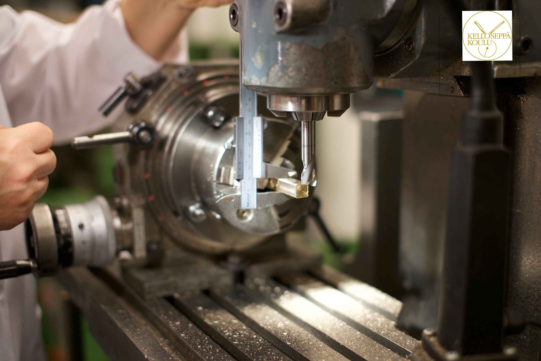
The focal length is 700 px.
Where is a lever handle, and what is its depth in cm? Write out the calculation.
Location: (131, 135)
Edges: (71, 144), (154, 133)
Size in the image = sqrt((154 - 71)^2 + (144 - 133)^2) = 84 px
Physical size: about 9.4 cm
Distance = focal length * physical size / size in the image = 700 * 9.4 / 84 = 78.3 cm
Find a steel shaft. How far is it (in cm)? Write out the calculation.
Location: (308, 152)
Edges: (308, 121), (308, 184)
Size in the image = 184 - 121 = 63 px
Physical size: about 5.9 cm
Distance = focal length * physical size / size in the image = 700 * 5.9 / 63 = 65.6 cm
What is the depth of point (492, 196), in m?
0.514
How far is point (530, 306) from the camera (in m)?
0.650
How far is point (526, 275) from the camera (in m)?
0.650
